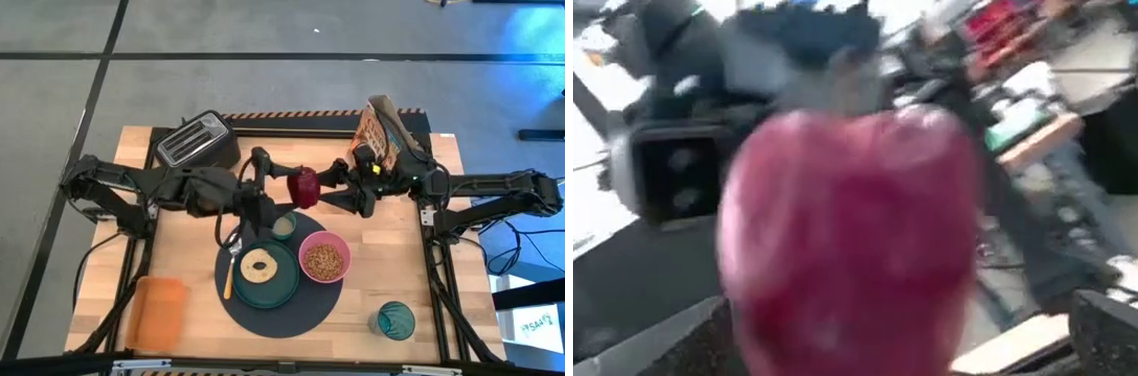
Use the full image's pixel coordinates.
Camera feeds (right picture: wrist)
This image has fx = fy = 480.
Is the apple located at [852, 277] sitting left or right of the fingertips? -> left
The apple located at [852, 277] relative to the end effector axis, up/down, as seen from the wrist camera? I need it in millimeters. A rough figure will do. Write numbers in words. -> up seventeen millimetres
